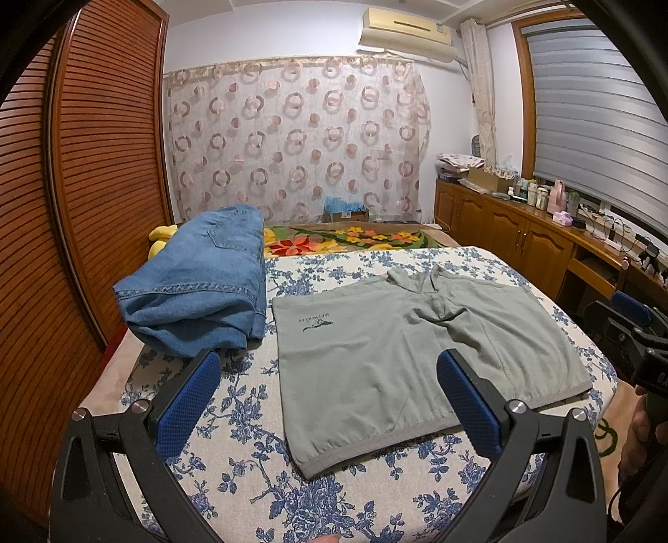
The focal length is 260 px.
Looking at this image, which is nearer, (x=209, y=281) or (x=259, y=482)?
(x=259, y=482)

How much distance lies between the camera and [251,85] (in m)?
1.49

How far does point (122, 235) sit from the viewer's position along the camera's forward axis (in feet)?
2.30

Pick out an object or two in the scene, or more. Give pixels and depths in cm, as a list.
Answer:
- blue-floral white quilt (234, 472): 16.0 cm

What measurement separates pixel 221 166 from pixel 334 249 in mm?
1269

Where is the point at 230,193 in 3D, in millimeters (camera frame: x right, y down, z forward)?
(-773, -714, 1880)

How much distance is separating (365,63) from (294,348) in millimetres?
2202

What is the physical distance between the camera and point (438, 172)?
1.98 m

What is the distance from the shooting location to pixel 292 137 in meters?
1.75

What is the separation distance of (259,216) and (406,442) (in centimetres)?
40.7

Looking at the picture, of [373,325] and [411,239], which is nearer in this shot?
[373,325]

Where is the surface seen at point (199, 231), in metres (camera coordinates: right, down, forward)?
(-0.202, -0.081, 0.369)

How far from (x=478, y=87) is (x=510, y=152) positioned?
24.77 inches

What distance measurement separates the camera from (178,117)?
150.0cm

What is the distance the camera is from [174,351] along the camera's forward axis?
0.22 m

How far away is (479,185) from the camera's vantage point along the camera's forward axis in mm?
1559

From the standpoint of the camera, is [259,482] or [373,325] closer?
[259,482]

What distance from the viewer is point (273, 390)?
0.784 ft
